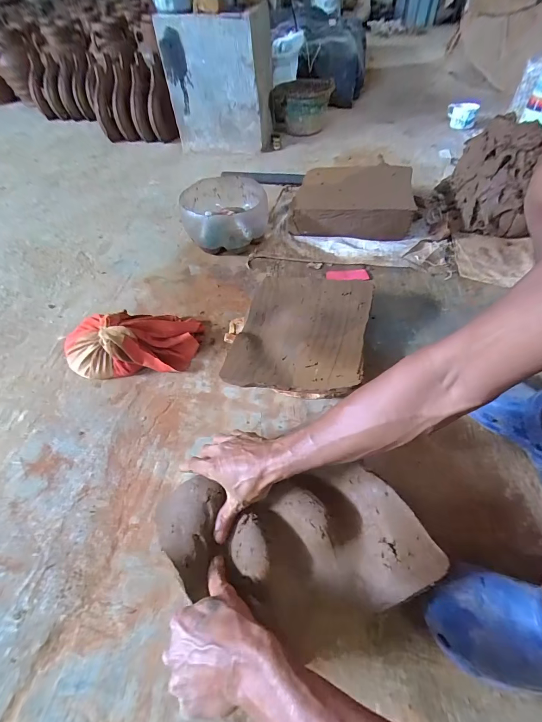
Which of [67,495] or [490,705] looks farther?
[67,495]

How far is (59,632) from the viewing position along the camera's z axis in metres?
0.434

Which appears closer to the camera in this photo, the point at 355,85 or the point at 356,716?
the point at 356,716

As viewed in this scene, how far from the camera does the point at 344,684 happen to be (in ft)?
1.270

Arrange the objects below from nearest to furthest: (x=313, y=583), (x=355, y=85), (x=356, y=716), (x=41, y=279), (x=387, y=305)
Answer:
(x=356, y=716) → (x=313, y=583) → (x=387, y=305) → (x=41, y=279) → (x=355, y=85)

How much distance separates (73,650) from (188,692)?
0.214 m

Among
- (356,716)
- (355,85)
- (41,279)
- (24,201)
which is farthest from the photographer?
(355,85)

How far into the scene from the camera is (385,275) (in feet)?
2.713

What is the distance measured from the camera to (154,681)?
0.401 meters

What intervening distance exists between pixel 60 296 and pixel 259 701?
90.3 centimetres

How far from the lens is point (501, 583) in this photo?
388 mm

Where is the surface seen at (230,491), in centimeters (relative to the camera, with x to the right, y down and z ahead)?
(-5.7, 18.2, 45.2)

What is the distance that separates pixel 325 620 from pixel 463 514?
26.5cm

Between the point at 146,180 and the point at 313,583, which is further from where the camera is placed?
the point at 146,180

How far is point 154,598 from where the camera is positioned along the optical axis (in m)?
0.455

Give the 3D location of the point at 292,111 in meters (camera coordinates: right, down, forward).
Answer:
(0.090, -1.060, 1.380)

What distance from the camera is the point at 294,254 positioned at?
2.962 feet

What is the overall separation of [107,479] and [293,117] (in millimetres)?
1539

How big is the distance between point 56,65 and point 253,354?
7.036 feet

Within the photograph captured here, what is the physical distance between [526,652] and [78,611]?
551 millimetres

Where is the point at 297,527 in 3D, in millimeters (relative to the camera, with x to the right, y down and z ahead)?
(36, 228, 444)

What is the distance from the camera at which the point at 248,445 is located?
46.6cm

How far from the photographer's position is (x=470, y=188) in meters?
0.891
